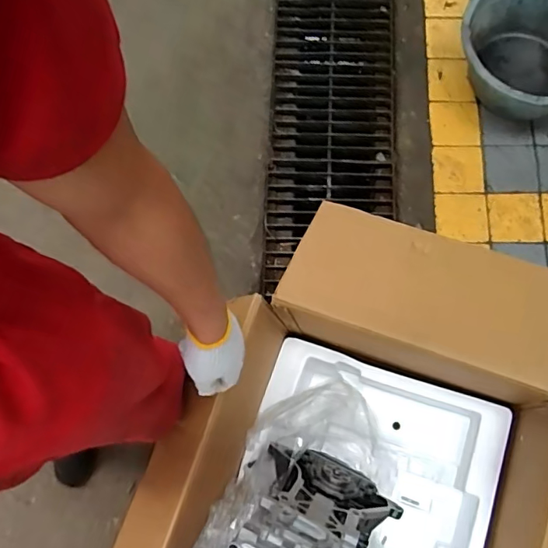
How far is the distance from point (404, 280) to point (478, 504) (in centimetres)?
49.9

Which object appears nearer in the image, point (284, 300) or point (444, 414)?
point (284, 300)

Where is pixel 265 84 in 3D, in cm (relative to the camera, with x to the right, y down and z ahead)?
(-2.0, -61.8, 168.4)

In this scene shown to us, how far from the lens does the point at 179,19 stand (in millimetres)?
1874

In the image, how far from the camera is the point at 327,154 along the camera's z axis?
1.61m

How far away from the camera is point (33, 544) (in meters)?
1.31

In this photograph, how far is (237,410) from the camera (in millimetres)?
1008

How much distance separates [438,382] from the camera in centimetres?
107.8

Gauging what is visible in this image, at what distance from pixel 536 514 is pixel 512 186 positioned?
95.4 cm

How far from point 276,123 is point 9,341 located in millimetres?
1380

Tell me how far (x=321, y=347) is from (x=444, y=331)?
13.48 inches

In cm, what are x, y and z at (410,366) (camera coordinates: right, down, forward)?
(30.2, 20.5, 106.9)

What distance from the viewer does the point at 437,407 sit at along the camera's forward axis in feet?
3.81

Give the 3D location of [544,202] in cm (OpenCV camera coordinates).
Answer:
(79.3, -20.8, 140.4)

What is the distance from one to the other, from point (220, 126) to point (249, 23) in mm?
453

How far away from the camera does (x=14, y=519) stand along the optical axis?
4.437 feet

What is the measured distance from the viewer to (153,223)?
16.18 inches

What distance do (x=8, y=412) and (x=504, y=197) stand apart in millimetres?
1383

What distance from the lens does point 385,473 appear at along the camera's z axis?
1.14m

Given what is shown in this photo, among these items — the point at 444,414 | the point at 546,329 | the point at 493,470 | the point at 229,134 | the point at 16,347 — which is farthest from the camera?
the point at 229,134

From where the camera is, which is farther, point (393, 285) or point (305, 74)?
point (305, 74)

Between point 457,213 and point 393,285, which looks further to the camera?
point 457,213

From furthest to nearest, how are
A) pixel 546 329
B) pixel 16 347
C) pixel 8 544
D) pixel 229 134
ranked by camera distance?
1. pixel 229 134
2. pixel 8 544
3. pixel 546 329
4. pixel 16 347
